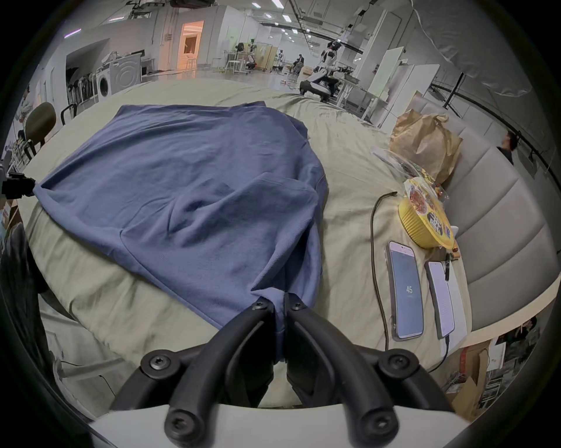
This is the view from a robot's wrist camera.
How far away does point (301, 311) sit from the point where this was shot? About 8.0 cm
Taking point (400, 276) as the closer one, how much farther is point (318, 103)? About 52.2 cm
Estimate the depth separation of point (375, 184) relative to point (408, 199). About 8.3 cm
which one closer to camera, point (226, 115) or point (188, 220)? Point (188, 220)
